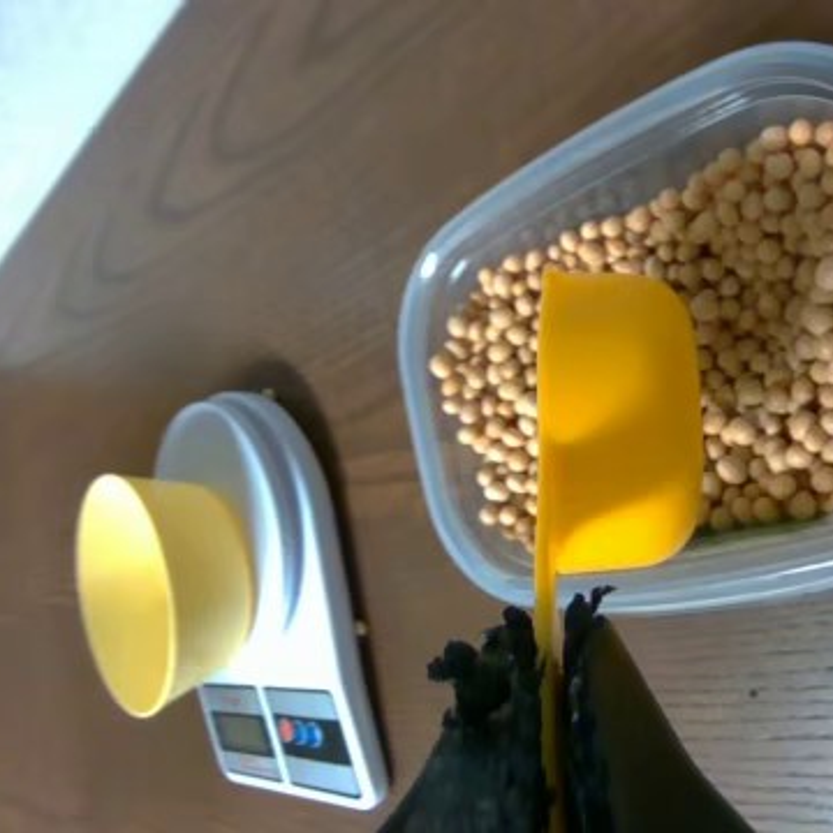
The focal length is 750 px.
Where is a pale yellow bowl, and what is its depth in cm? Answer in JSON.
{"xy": [170, 528], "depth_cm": 34.3}
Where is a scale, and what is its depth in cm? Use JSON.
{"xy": [288, 709], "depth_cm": 39.3}
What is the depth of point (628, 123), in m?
0.182
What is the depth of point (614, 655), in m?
0.079
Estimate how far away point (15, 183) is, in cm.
62.4
